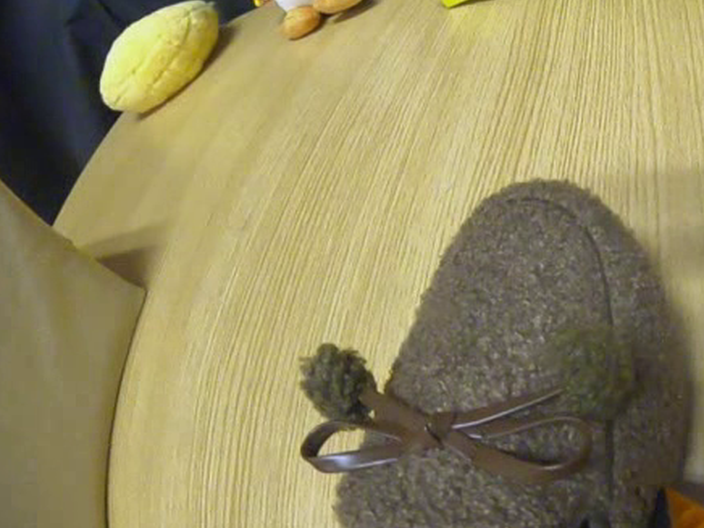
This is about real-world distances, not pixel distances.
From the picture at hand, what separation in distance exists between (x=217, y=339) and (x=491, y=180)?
0.191m

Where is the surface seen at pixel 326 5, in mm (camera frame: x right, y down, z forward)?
(-55, -277, 468)

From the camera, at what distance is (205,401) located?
0.297 meters

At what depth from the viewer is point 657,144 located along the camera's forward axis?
0.205m

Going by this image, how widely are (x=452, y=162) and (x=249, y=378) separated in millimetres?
168

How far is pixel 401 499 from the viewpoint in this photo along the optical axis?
0.128 metres

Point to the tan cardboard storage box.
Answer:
(23, 396)

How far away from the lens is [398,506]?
127mm

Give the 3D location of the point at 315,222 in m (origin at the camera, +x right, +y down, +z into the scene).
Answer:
(-0.022, -0.027, 0.312)

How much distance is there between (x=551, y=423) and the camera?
12.2 centimetres

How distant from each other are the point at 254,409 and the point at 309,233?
0.114 metres

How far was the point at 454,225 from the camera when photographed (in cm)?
24.7

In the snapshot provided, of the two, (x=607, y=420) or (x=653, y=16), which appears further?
(x=653, y=16)

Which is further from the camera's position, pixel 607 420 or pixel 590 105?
pixel 590 105

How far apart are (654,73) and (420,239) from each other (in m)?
0.157

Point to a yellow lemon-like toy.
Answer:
[160, 55]

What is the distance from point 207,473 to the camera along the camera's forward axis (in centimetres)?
27.1

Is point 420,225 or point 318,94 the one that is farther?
point 318,94

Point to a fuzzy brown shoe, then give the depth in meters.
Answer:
[525,360], 0.137 meters

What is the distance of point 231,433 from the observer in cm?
27.1
